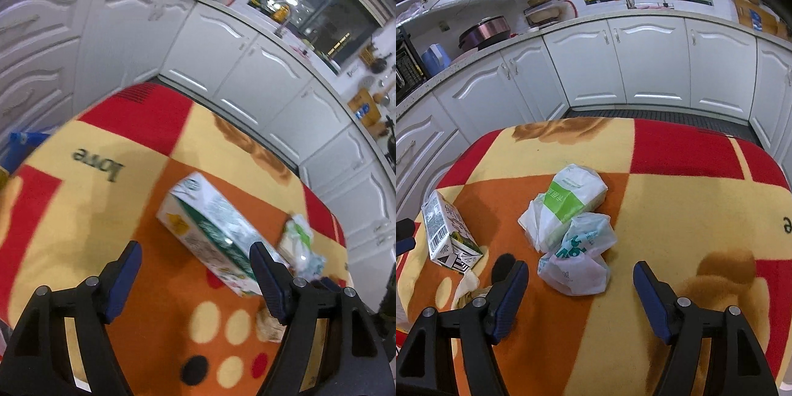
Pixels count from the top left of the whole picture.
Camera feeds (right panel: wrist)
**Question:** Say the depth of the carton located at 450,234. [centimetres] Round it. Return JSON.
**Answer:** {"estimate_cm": 13}

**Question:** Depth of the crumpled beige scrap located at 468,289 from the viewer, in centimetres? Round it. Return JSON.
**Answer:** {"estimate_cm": 10}

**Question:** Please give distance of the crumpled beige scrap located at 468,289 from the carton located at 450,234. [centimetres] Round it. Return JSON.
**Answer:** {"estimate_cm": 5}

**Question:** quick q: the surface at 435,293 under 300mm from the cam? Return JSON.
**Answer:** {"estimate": true}

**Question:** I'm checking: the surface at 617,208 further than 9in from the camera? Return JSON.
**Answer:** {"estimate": false}

